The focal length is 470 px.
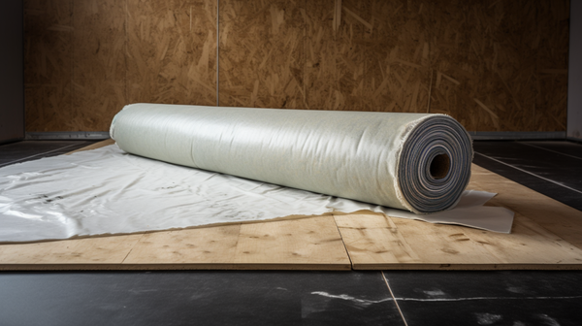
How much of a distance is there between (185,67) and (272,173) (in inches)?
137

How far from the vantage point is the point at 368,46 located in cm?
579

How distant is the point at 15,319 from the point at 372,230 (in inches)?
50.9

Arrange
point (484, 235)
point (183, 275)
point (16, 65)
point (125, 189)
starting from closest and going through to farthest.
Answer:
point (183, 275)
point (484, 235)
point (125, 189)
point (16, 65)

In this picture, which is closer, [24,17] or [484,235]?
[484,235]

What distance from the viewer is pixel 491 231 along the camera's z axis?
76.3 inches

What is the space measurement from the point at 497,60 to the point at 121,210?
207 inches

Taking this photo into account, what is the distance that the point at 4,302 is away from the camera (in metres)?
1.29

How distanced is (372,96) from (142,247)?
4590mm

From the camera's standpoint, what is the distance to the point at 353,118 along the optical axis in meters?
2.46

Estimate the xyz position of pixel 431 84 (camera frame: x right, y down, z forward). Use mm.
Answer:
(1763, -982, 5898)

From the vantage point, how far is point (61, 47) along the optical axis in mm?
5543

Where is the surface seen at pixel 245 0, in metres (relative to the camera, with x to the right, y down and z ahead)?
(-0.55, -1.97, 5.68)

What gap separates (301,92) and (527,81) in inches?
114

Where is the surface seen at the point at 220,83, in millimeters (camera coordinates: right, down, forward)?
(-870, -978, 5801)

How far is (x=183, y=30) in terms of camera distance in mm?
5699

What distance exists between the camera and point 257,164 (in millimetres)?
2781

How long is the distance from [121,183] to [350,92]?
11.9ft

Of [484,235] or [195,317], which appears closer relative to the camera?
[195,317]

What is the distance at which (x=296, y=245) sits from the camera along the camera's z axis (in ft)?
5.69

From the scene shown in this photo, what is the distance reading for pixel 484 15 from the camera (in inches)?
229

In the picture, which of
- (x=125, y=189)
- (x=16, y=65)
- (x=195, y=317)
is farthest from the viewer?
(x=16, y=65)

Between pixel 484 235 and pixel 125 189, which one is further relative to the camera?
pixel 125 189
